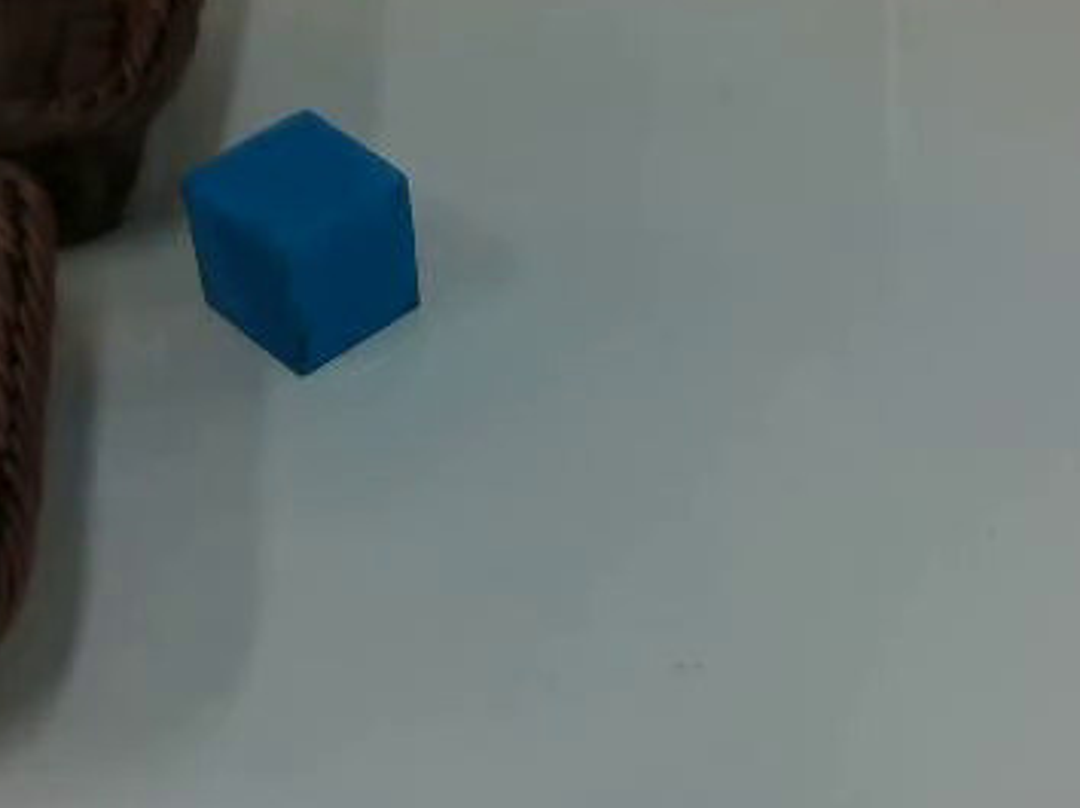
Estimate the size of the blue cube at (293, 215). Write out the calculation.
Actual span ≈ 6.6 cm
Endpoints: (251, 141), (362, 338)
Apparent span = sqrt((362 - 251)^2 + (338 - 141)^2) = 226 px
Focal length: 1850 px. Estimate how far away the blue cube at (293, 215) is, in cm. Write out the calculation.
Depth = focal length * actual span / apparent span = 1850 * 6.6 / 226 = 54.0 cm
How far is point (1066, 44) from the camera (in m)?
0.68
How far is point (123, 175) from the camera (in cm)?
58.9
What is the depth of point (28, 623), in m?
0.51
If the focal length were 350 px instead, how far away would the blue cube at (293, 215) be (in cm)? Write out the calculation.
Depth = focal length * actual span / apparent span = 350 * 6.6 / 226 = 10.2 cm
